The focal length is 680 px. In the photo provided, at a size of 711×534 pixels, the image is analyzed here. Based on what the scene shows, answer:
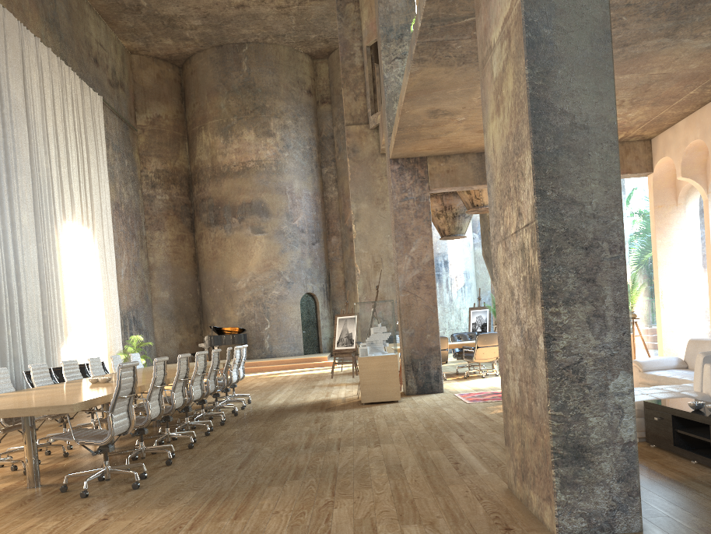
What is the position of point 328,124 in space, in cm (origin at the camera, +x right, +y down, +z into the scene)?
(-103, -540, 2715)

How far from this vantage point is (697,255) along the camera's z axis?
28893 mm

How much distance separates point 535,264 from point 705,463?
232cm

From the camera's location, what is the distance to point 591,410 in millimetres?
3432

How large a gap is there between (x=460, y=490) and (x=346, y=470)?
1240 mm

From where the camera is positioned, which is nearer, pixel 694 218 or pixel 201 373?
pixel 201 373

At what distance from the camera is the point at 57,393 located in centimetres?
629

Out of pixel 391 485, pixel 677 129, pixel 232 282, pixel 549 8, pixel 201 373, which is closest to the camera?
pixel 549 8

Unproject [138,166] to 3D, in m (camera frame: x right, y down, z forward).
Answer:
(-7.74, -3.55, 25.05)

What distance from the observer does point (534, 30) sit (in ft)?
11.8

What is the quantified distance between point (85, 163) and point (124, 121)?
5175mm

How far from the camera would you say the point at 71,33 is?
19930mm

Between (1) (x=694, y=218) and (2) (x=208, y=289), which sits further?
(1) (x=694, y=218)

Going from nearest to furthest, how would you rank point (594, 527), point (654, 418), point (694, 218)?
point (594, 527)
point (654, 418)
point (694, 218)

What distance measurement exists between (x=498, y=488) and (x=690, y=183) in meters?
7.83

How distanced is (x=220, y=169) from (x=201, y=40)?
4379 mm

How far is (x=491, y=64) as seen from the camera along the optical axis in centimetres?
437

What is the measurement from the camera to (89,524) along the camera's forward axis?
14.2 ft

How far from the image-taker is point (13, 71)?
51.5ft

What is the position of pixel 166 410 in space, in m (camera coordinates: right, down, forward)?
(-2.05, 1.55, 7.27)

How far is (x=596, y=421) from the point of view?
3428mm

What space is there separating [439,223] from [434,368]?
395 inches

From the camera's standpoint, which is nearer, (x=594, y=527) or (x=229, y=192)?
(x=594, y=527)
